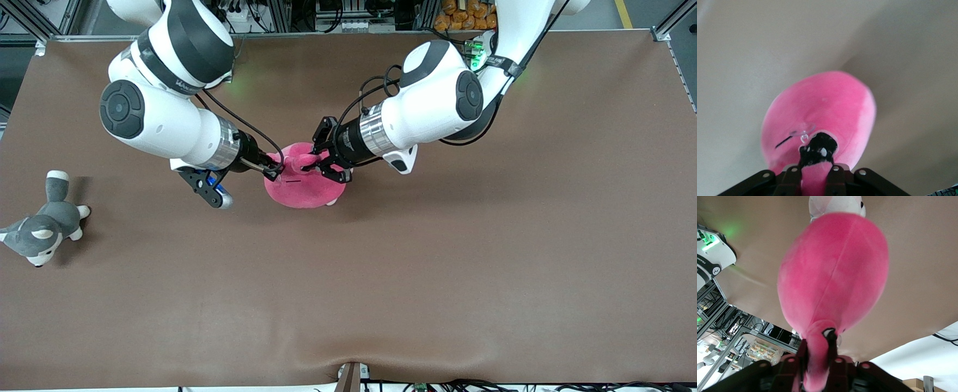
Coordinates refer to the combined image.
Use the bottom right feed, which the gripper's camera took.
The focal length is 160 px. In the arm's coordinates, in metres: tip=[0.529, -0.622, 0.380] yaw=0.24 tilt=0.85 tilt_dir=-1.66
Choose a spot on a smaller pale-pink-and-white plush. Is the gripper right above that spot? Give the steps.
Smaller pale-pink-and-white plush: at (835, 204)
Spot straight below the gripper: (876, 209)
Offset right in the picture ≈ -0.049 m
Offset up in the picture ≈ 0.070 m
Picture right, in the arm's axes = (cos(yaw), sin(yaw)) = (cos(0.24), sin(0.24)) = (0.971, 0.238)
Picture up, in the arm's axes = (-sin(yaw), cos(yaw)) = (-0.238, 0.971)
Move = offset right × picture right + offset up × picture up = -0.049 × (0.971, 0.238) + 0.070 × (-0.238, 0.971) = (-0.064, 0.056) m
Target = tip + move = (0.529, -0.622) + (-0.064, 0.056) = (0.465, -0.566) m
Length of the move = √((-0.064)² + 0.056²) = 0.085 m
Lined up (within 0.02 m)? 0.085 ≥ 0.02, so no
